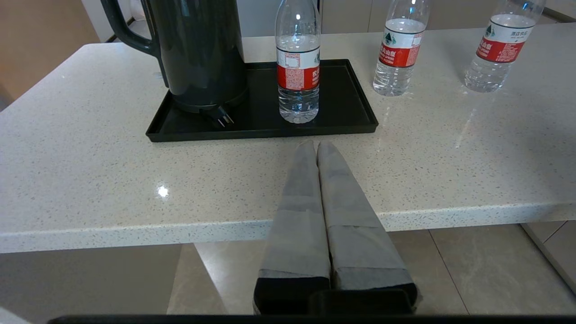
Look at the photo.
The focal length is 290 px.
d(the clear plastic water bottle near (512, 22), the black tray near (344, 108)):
290mm
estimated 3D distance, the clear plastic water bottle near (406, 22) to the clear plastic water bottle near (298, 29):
190mm
